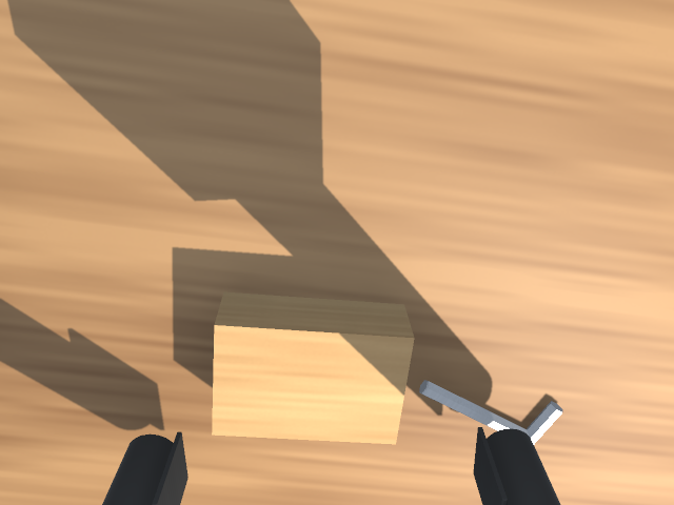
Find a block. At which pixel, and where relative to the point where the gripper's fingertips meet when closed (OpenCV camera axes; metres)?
(310, 368), offset (-0.004, -0.024, -0.015)

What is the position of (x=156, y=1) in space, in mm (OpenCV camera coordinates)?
(-35, -49, 116)

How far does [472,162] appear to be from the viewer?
131mm

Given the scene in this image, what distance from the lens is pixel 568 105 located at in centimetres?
12.7

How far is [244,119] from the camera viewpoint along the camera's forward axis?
0.126m

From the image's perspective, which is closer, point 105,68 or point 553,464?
point 105,68

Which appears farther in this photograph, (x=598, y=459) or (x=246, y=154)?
(x=598, y=459)

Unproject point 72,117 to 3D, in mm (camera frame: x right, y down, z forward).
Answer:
(-55, -28, 124)

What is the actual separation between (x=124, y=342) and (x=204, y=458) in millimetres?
40

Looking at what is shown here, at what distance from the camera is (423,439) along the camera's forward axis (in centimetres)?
16.1

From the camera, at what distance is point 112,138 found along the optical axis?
126 mm

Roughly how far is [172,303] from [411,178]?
0.063 meters

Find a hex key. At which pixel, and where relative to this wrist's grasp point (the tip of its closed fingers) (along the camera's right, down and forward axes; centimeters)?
(490, 417), offset (4.1, -0.7, 0.8)

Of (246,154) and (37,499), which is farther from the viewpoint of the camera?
(37,499)

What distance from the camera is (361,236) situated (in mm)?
137

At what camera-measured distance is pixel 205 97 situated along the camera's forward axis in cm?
12.3

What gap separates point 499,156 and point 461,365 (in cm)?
5.4

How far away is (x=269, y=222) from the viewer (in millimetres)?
135
